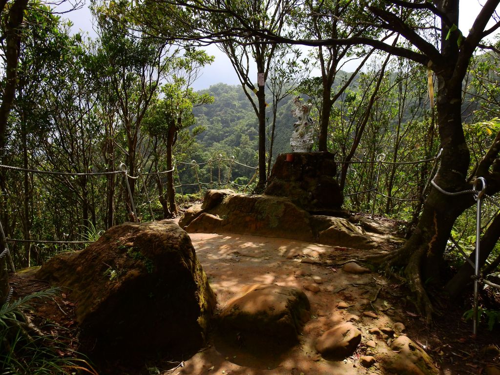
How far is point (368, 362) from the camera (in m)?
1.987
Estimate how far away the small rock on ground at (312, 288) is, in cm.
299.9
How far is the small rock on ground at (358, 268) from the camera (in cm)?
335.0
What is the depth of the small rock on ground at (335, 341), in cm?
211.9
